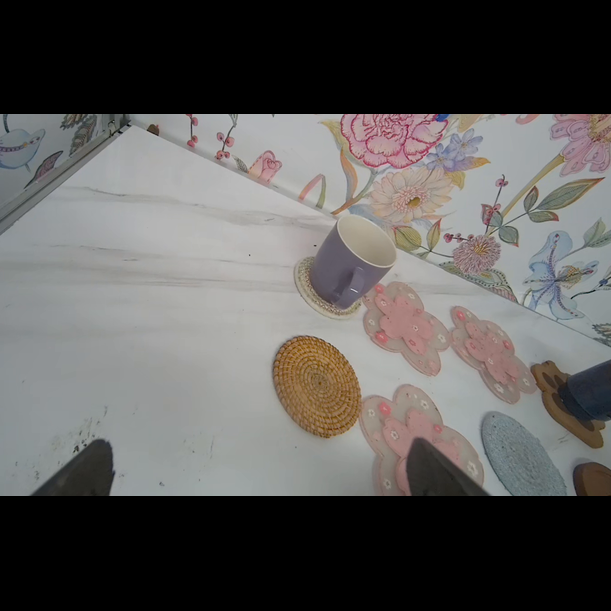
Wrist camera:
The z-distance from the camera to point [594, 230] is 62.8 cm.
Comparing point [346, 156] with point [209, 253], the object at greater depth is point [346, 156].
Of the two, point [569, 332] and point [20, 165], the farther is point [569, 332].
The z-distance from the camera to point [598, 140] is 52.0 cm.
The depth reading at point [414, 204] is 60.1 cm.
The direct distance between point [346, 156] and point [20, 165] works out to 49.4 cm.
